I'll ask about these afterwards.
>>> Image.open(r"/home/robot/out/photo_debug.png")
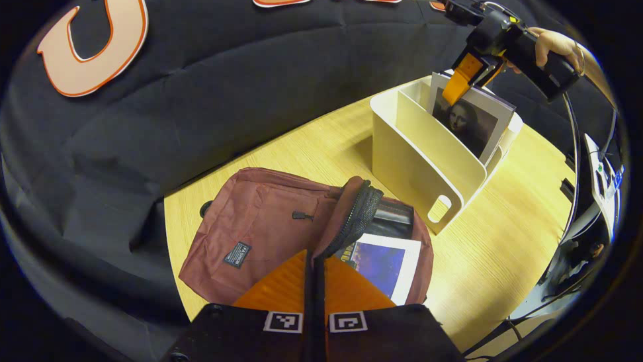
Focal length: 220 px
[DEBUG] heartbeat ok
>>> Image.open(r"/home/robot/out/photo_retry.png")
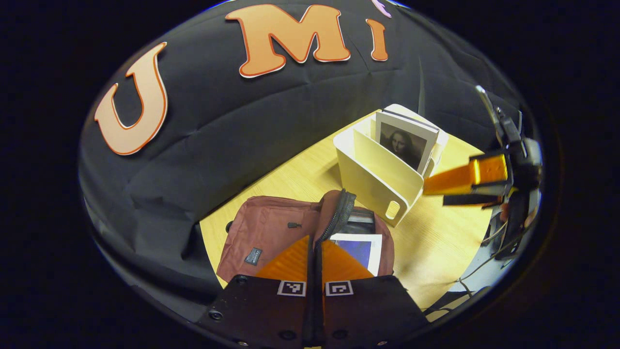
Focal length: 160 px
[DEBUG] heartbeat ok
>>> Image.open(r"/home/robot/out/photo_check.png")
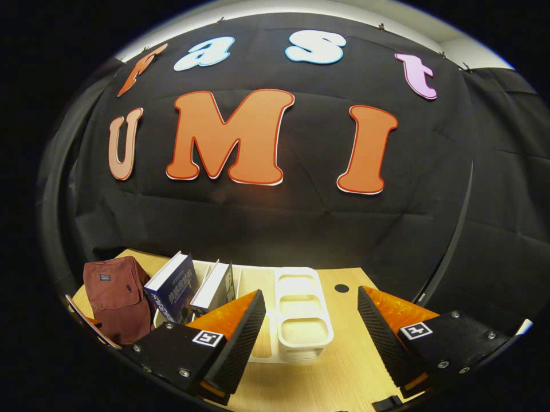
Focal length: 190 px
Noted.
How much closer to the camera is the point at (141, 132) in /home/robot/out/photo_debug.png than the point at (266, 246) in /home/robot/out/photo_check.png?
33 cm.

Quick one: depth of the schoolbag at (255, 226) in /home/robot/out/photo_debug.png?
33 cm.

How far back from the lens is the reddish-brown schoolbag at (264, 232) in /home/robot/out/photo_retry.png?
33 cm.

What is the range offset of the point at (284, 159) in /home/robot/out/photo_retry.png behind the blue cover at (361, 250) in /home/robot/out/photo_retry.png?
28 cm.

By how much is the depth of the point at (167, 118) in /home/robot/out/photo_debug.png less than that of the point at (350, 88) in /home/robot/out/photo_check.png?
10 cm.

